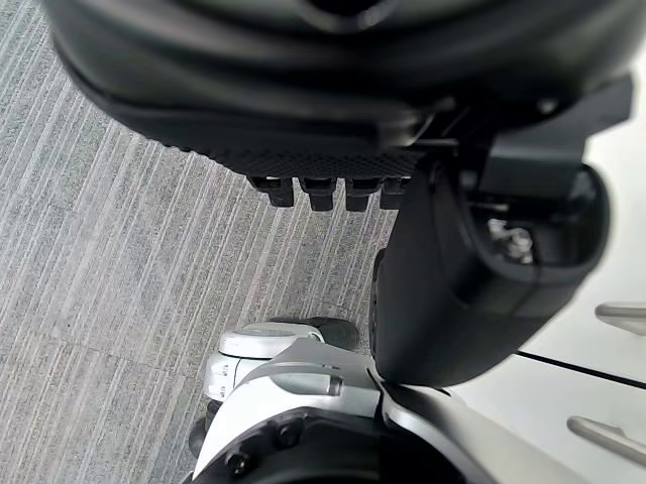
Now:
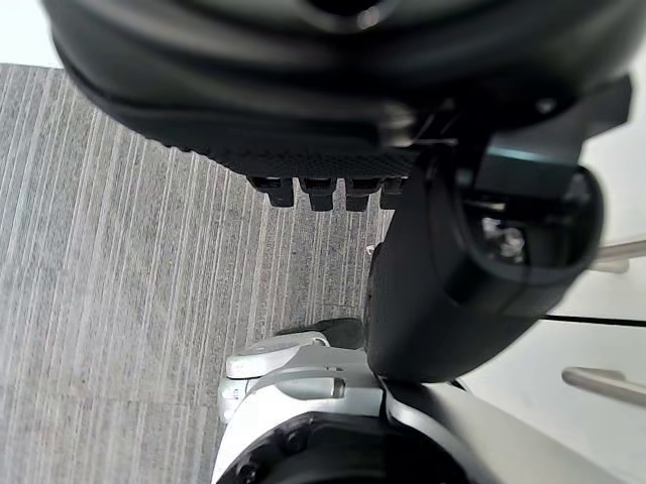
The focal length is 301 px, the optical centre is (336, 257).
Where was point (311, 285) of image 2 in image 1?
[313, 280]
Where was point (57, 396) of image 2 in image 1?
[38, 334]
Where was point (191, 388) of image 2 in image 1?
[173, 355]
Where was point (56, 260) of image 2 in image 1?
[67, 200]
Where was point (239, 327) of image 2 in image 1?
[234, 305]
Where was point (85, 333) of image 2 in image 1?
[81, 278]
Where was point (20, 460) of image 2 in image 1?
out of view
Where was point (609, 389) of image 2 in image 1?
[613, 445]
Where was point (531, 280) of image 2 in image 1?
on the gripper
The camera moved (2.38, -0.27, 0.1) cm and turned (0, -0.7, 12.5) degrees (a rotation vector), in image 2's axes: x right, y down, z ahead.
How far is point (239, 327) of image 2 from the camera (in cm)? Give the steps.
In image 1: (234, 305)
Lens distortion: small
With the camera's turn undone = (234, 305) rotated by (0, 0.7, -12.5) degrees = (251, 325)
Disparity in x = 251 - 239 = 12 px
Pixels from centre = 251 - 336 = -85 px
Depth = (focal length * move right - pixels from centre * move ahead) / disparity = (301 * 2.38 - (-85) * 0.1) / 12 = (716.38 - (-8.5)) / 12 = 724.88 / 12 = 60.4 cm
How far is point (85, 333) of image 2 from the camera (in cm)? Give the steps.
In image 1: (81, 278)
Lens distortion: small
With the camera's turn undone = (81, 278) rotated by (0, 0.7, -12.5) degrees = (98, 332)
Disparity in x = 98 - 85 = 13 px
Pixels from centre = 98 - 336 = -238 px
Depth = (focal length * move right - pixels from centre * move ahead) / disparity = (301 * 2.38 - (-238) * 0.1) / 13 = (716.38 - (-23.8)) / 13 = 740.18 / 13 = 56.9 cm
